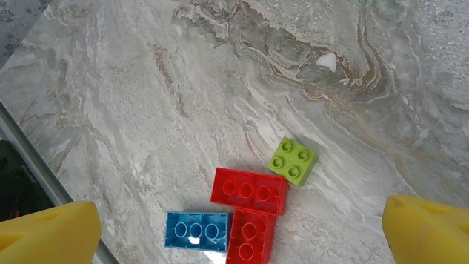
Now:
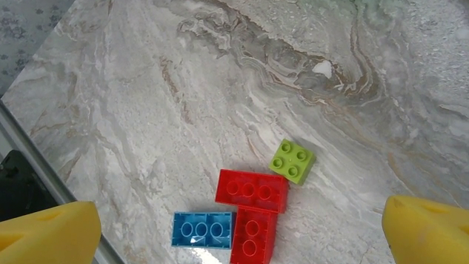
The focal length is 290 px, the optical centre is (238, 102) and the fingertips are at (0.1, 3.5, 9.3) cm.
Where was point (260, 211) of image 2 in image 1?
[258, 213]
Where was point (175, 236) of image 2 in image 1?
[168, 237]
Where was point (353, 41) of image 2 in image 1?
[361, 32]
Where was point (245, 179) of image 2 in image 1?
[243, 178]
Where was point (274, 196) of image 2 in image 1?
[273, 198]
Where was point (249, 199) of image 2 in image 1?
[246, 200]
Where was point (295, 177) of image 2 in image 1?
[296, 178]
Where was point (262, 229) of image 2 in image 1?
[260, 232]
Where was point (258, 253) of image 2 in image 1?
[255, 257]
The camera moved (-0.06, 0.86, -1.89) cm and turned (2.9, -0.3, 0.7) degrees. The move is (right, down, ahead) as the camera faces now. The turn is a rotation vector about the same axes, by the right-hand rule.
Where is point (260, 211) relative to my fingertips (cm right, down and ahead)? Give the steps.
Match in image 1: (258, 213)
Lens distortion: small
Corrected for the turn = (258, 213) rotated by (-2.9, 0.3, -0.7) degrees = (261, 230)
Parallax in y = 230 − 211 = 19 px
Pixels from centre = 230 − 102 = 128 px
Depth = (focal length × move down − pixels from centre × move ahead) / parallax = (290 × 0.86 − 128 × (-1.89)) / 19 = (249.4 − (-241.92)) / 19 = 491.32 / 19 = 25.9 cm
Right of the camera = (x − centre x) × depth / focal length = (260 − 238) × 25.9 / 290 = 2.0 cm
Down from the camera = (y − centre y) × depth / focal length = (211 − 102) × 25.9 / 290 = 9.7 cm
From the fingertips = (right, down, depth) − fingertips = (2.0, 9.7, 25.9) − (0.1, 3.5, 9.3) = (1.9, 6.2, 16.6) cm
Between the fingers? no
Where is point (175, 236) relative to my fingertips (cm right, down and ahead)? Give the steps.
Match in image 1: (168, 237)
Lens distortion: small
Corrected for the turn = (168, 237) rotated by (-2.9, 0.3, -0.7) degrees = (170, 256)
Parallax in y = 256 − 236 = 20 px
Pixels from centre = 256 − 102 = 154 px
Depth = (focal length × move down − pixels from centre × move ahead) / parallax = (290 × 0.86 − 154 × (-1.89)) / 20 = (249.4 − (-291.06)) / 20 = 540.46 / 20 = 27.0 cm
Right of the camera = (x − centre x) × depth / focal length = (175 − 238) × 27.0 / 290 = -5.9 cm
Down from the camera = (y − centre y) × depth / focal length = (236 − 102) × 27.0 / 290 = 12.5 cm
From the fingertips = (right, down, depth) − fingertips = (-5.9, 12.5, 27.0) − (0.1, 3.5, 9.3) = (-6.0, 9.0, 17.7) cm
Between the fingers? no
